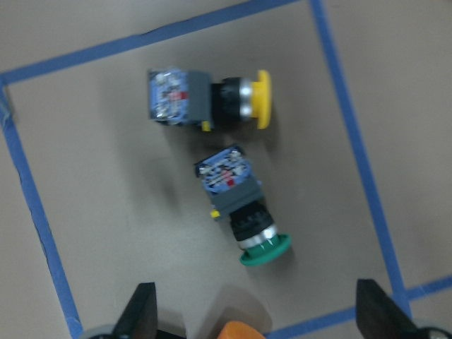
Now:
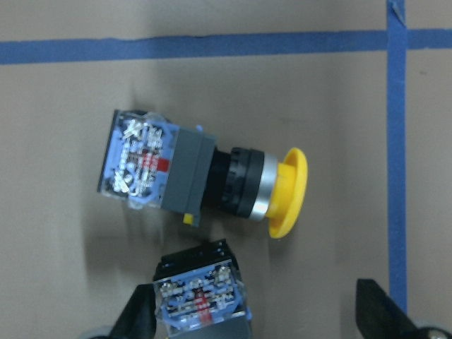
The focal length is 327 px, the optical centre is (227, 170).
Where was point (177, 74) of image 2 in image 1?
[178, 47]
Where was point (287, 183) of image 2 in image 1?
[259, 91]
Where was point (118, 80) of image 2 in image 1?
[143, 59]
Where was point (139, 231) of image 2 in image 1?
[178, 151]
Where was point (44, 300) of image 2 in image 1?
[130, 207]
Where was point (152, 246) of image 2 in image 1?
[188, 159]
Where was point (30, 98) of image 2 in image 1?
[93, 83]
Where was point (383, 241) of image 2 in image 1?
[338, 124]
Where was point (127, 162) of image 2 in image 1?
[162, 97]
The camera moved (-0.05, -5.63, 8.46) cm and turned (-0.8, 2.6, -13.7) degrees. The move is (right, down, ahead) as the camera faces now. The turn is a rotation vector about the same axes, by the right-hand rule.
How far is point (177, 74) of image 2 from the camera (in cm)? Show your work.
Same point in image 1: (178, 47)
Lens distortion: small
With the camera's turn undone = (178, 47) rotated by (0.8, -2.6, 13.7) degrees = (194, 31)
Disparity in y = 31 − 74 = -43 px
Pixels from centre = 31 − 170 = -139 px
Depth = (focal length × move down − pixels from centre × move ahead) / disparity = (327 × (-5.63) − (-139) × 8.46) / (-43) = (-1841.01 − (-1175.94)) / (-43) = -665.07 / (-43) = 15.5 cm
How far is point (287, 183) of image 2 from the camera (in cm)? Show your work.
Same point in image 1: (259, 91)
Lens distortion: small
With the camera's turn undone = (259, 91) rotated by (0.8, -2.6, 13.7) degrees = (263, 95)
Disparity in y = 95 − 183 = -88 px
Pixels from centre = 95 − 170 = -75 px
Depth = (focal length × move down − pixels from centre × move ahead) / disparity = (327 × (-5.63) − (-75) × 8.46) / (-88) = (-1841.01 − (-634.5)) / (-88) = -1206.51 / (-88) = 13.7 cm
